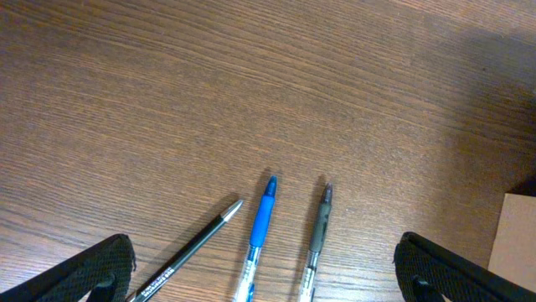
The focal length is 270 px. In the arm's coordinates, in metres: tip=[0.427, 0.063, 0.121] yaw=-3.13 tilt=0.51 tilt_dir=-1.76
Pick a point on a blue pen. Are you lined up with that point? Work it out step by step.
Blue pen: pixel (246, 285)
Spot straight below the gripper: (249, 198)
Error right in the image ≈ -0.001 m
Error up in the image ≈ -0.069 m
Image right, in the arm's axes = (cos(yaw), sin(yaw)) = (cos(-3.13), sin(-3.13)) = (-1.000, -0.012)
Image up, in the arm's axes = (-sin(yaw), cos(yaw)) = (0.012, -1.000)
Move = error right × image right + error up × image up = -0.001 × (-1.000, -0.012) + (-0.069) × (0.012, -1.000) = (0.000, 0.069) m
New position = tip + move = (0.427, 0.063) + (0.000, 0.069) = (0.427, 0.132) m
Distance to move = √(0.000² + 0.069²) = 0.069 m
Lined up (within 0.02 m)? 0.069 ≥ 0.02, so no
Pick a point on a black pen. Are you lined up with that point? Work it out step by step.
Black pen: pixel (149, 289)
Spot straight below the gripper: (249, 198)
Error right in the image ≈ -0.076 m
Error up in the image ≈ -0.068 m
Image right, in the arm's axes = (cos(yaw), sin(yaw)) = (cos(-3.13), sin(-3.13)) = (-1.000, -0.012)
Image up, in the arm's axes = (-sin(yaw), cos(yaw)) = (0.012, -1.000)
Move = error right × image right + error up × image up = -0.076 × (-1.000, -0.012) + (-0.068) × (0.012, -1.000) = (0.075, 0.069) m
New position = tip + move = (0.427, 0.063) + (0.075, 0.069) = (0.502, 0.132) m
Distance to move = √(0.075² + 0.069²) = 0.102 m
Lined up (within 0.02 m)? 0.102 ≥ 0.02, so no
